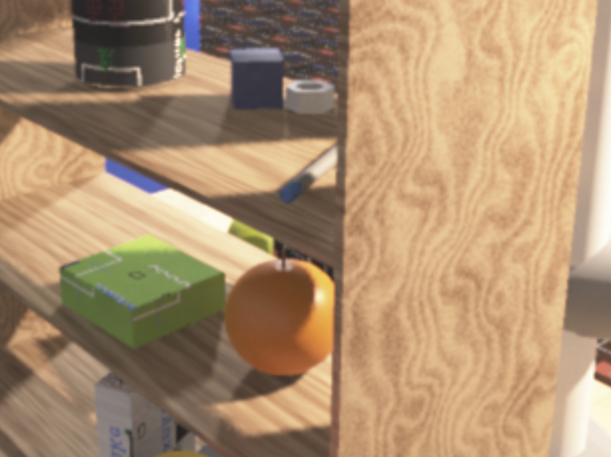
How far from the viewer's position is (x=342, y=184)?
1.317 ft

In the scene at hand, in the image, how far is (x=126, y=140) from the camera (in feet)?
1.798

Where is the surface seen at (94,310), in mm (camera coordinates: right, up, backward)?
(-133, -52, -632)

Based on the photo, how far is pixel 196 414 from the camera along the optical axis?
0.552m

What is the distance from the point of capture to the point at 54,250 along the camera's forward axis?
0.736 m

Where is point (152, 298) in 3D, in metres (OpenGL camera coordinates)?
(-0.093, -0.042, -0.613)

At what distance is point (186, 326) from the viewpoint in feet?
2.093

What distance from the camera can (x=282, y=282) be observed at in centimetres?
56.2

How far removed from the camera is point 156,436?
0.693 meters

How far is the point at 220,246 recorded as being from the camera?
747mm

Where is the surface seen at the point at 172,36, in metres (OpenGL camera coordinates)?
(-0.085, 0.123, -0.633)

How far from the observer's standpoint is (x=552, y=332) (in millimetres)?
550
